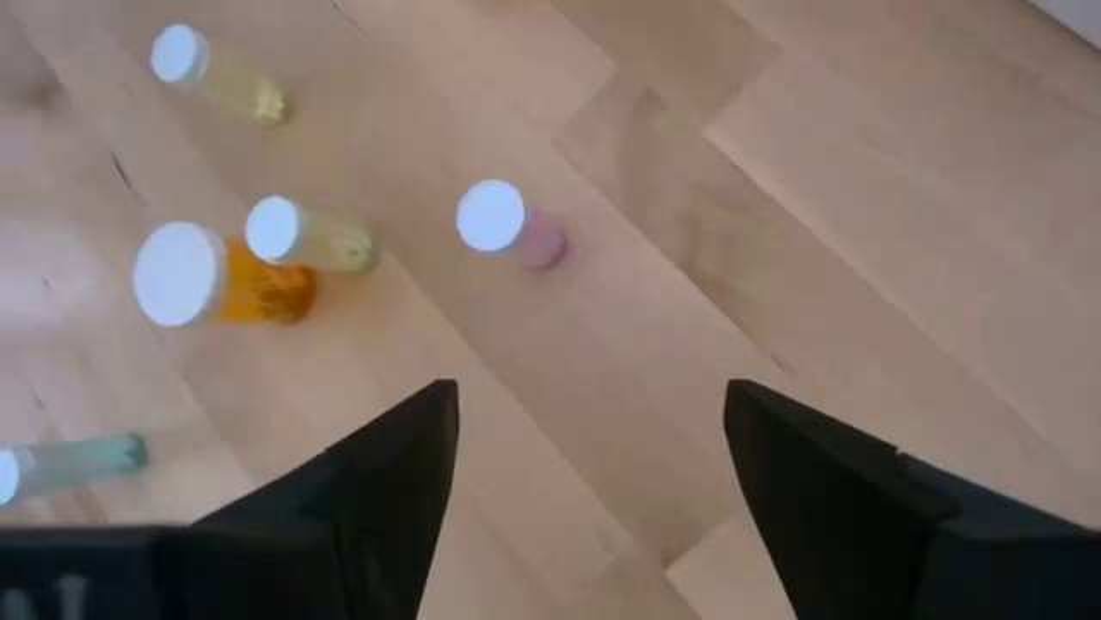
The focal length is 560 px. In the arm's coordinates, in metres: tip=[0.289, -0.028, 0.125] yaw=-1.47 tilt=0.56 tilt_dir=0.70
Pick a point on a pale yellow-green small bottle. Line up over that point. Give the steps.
Pale yellow-green small bottle: pixel (193, 66)
Where the gripper would land: (675, 381)
Offset right in the image ≈ -0.201 m
Offset up in the image ≈ 0.139 m
Image right, in the arm's axes = (cos(yaw), sin(yaw)) = (cos(-1.47), sin(-1.47)) = (0.101, -0.995)
Image up, in the arm's axes = (-sin(yaw), cos(yaw)) = (0.995, 0.101)
Move = offset right · image right + offset up · image up = -0.201 · (0.101, -0.995) + 0.139 · (0.995, 0.101) = (0.118, 0.214) m
Goal = tip + move = (0.289, -0.028) + (0.118, 0.214) = (0.407, 0.186) m
Length of the move = √(0.118² + 0.214²) = 0.244 m
Lined up to begin with (within 0.02 m)? 0.244 ≥ 0.02, so no
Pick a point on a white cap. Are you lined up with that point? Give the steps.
White cap: pixel (181, 257)
Where the gripper would land: (675, 381)
Offset right in the image ≈ -0.193 m
Offset up in the image ≈ 0.051 m
Image right, in the arm's axes = (cos(yaw), sin(yaw)) = (cos(-1.47), sin(-1.47)) = (0.101, -0.995)
Image up, in the arm's axes = (-sin(yaw), cos(yaw)) = (0.995, 0.101)
Move = offset right · image right + offset up · image up = -0.193 · (0.101, -0.995) + 0.051 · (0.995, 0.101) = (0.031, 0.197) m
Goal = tip + move = (0.289, -0.028) + (0.031, 0.197) = (0.320, 0.169) m
Length of the move = √(0.031² + 0.197²) = 0.199 m
Lined up (within 0.02 m)? 0.199 ≥ 0.02, so no
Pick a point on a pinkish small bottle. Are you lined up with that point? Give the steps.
Pinkish small bottle: pixel (506, 226)
Where the gripper would land: (675, 381)
Offset right in the image ≈ -0.051 m
Offset up in the image ≈ 0.055 m
Image right, in the arm's axes = (cos(yaw), sin(yaw)) = (cos(-1.47), sin(-1.47)) = (0.101, -0.995)
Image up, in the arm's axes = (-sin(yaw), cos(yaw)) = (0.995, 0.101)
Move = offset right · image right + offset up · image up = -0.051 · (0.101, -0.995) + 0.055 · (0.995, 0.101) = (0.050, 0.056) m
Goal = tip + move = (0.289, -0.028) + (0.050, 0.056) = (0.339, 0.028) m
Length of the move = √(0.050² + 0.056²) = 0.075 m
Lined up (within 0.02 m)? 0.075 ≥ 0.02, so no
